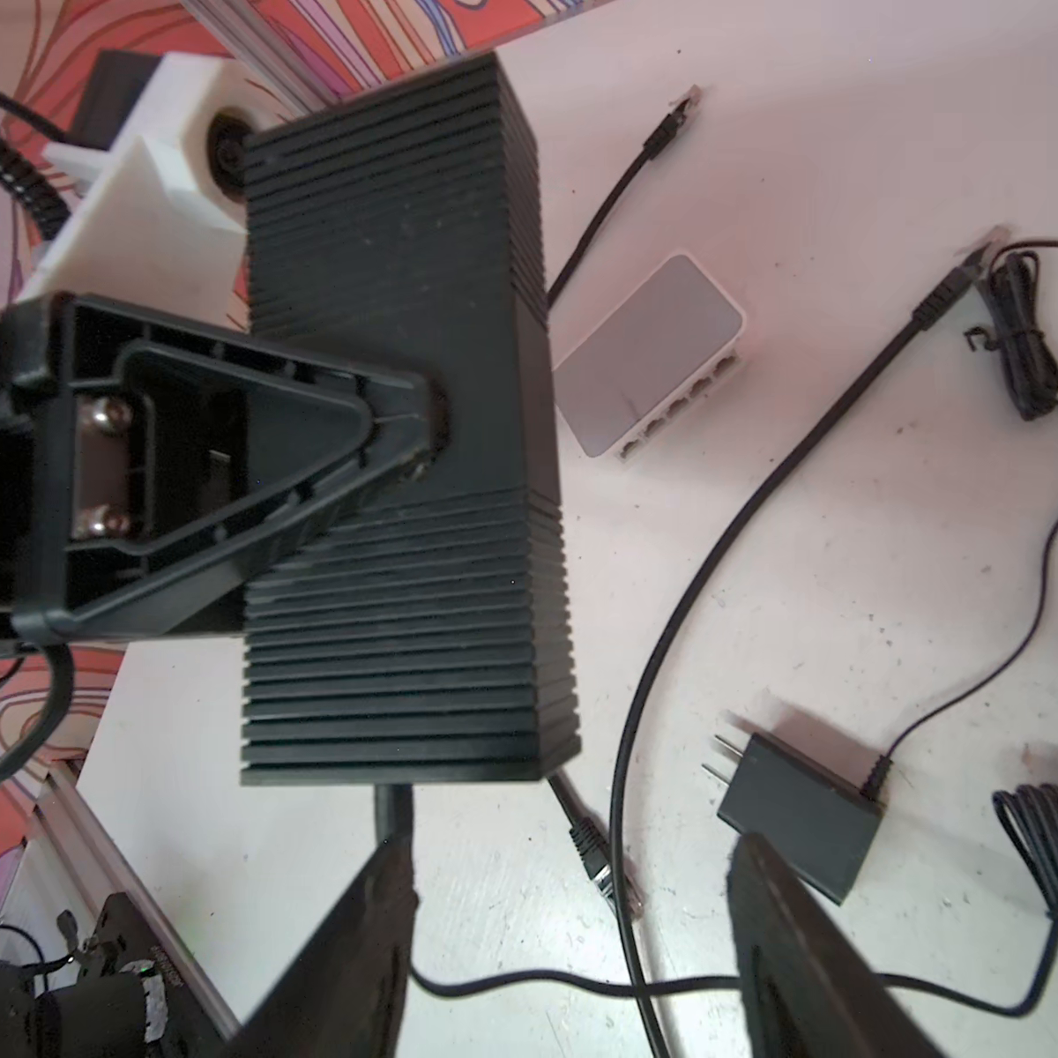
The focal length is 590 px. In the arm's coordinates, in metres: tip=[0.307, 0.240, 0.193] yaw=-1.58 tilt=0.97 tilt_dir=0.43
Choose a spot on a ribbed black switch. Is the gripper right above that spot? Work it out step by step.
Ribbed black switch: at (391, 274)
Spot straight below the gripper: (780, 814)
Error right in the picture ≈ -0.025 m
Error up in the picture ≈ 0.106 m
Picture right, in the arm's axes = (cos(yaw), sin(yaw)) = (cos(-1.58), sin(-1.58)) = (-0.009, -1.000)
Picture up, in the arm's axes = (-sin(yaw), cos(yaw)) = (1.000, -0.009)
Move = error right × picture right + error up × picture up = -0.025 × (-0.009, -1.000) + 0.106 × (1.000, -0.009) = (0.106, 0.024) m
New position = tip + move = (0.307, 0.240) + (0.106, 0.024) = (0.413, 0.264) m
Distance to move = √(0.106² + 0.024²) = 0.109 m
Lined up (within 0.02 m)? 0.109 ≥ 0.02, so no
